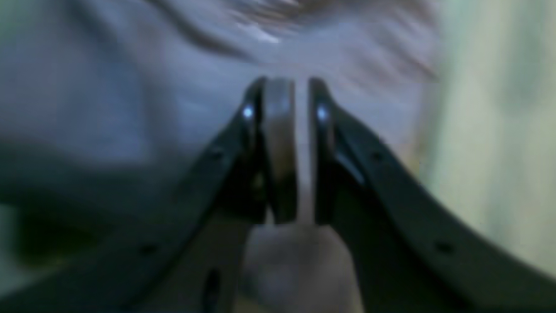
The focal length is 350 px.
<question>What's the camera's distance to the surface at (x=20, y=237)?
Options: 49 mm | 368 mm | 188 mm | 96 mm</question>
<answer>188 mm</answer>
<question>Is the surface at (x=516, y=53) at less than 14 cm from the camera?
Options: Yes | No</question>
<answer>No</answer>
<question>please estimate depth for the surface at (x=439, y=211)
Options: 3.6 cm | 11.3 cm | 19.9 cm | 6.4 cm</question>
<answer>6.4 cm</answer>
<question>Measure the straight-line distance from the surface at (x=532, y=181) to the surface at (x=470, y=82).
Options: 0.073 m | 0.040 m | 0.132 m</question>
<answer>0.073 m</answer>
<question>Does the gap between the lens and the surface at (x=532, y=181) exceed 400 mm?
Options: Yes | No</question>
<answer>No</answer>
